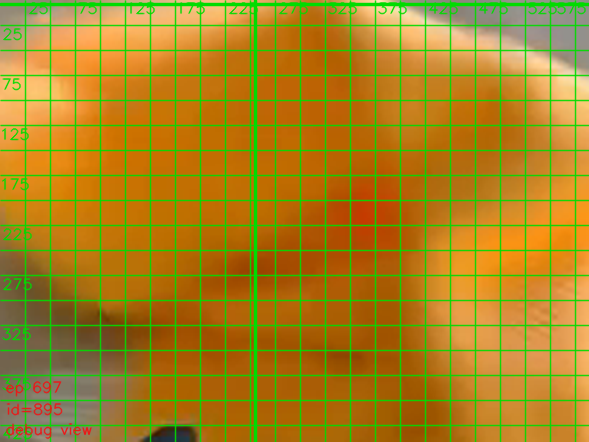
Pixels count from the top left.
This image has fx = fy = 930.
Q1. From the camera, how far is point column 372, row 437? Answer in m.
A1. Roughly 0.166 meters

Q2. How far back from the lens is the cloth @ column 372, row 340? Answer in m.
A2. Roughly 0.174 meters

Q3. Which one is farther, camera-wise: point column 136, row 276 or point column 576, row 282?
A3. Point column 136, row 276

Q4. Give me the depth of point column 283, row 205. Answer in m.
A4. Roughly 0.189 meters

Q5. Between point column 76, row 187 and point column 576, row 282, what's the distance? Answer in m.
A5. Roughly 0.103 meters

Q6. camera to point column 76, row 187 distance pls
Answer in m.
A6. Roughly 0.197 meters

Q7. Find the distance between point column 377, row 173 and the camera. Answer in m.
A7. Roughly 0.180 meters

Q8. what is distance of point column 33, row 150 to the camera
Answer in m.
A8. Roughly 0.195 meters

